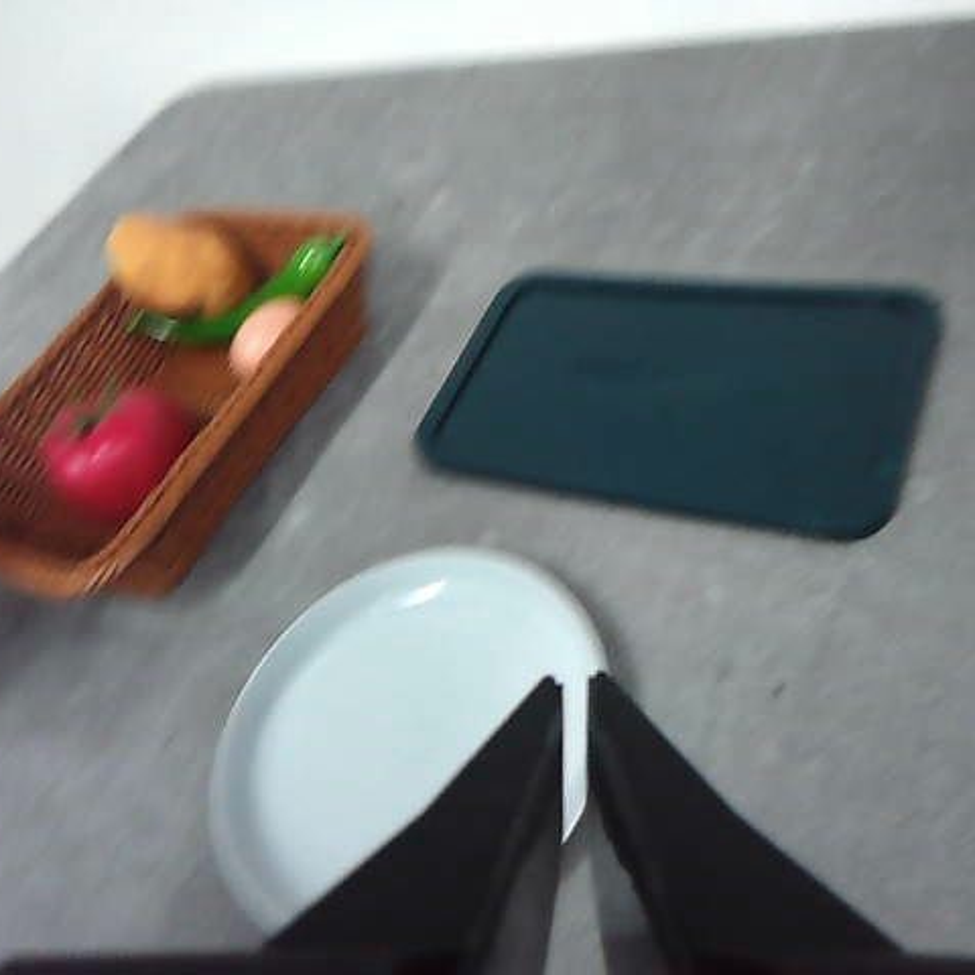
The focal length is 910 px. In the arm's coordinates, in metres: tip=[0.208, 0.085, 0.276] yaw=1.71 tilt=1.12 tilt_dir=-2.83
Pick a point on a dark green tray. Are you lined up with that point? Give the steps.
Dark green tray: at (760, 405)
Where the gripper would land if it went straight down: below the image
Offset right in the image ≈ 0.020 m
Offset up in the image ≈ 0.287 m
Image right, in the arm's axes = (cos(yaw), sin(yaw)) = (cos(1.71), sin(1.71)) = (-0.139, 0.990)
Image up, in the arm's axes = (-sin(yaw), cos(yaw)) = (-0.990, -0.139)
Move = offset right × image right + offset up × image up = 0.020 × (-0.139, 0.990) + 0.287 × (-0.990, -0.139) = (-0.287, -0.020) m
Target = tip + move = (0.208, 0.085) + (-0.287, -0.020) = (-0.079, 0.065) m
Distance to move = √((-0.287)² + (-0.020)²) = 0.288 m
Lined up (within 0.02 m)? 0.288 ≥ 0.02, so no
